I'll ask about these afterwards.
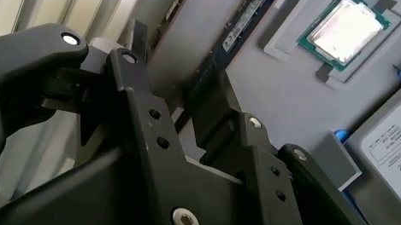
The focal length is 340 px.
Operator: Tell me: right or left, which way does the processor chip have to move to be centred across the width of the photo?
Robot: left
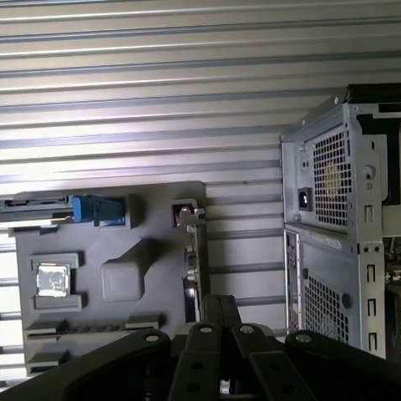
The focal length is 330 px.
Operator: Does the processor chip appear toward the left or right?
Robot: left
